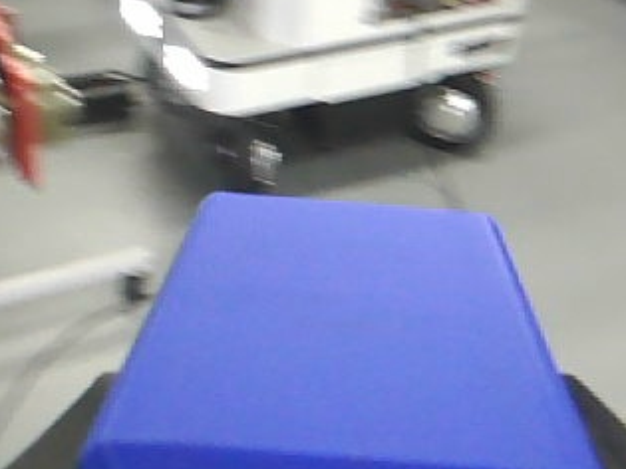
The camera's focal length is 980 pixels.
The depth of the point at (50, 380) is 5.0 ft.
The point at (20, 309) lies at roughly 5.5 ft from the camera.
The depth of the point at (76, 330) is 5.4 ft.
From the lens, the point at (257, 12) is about 5.8 ft away.
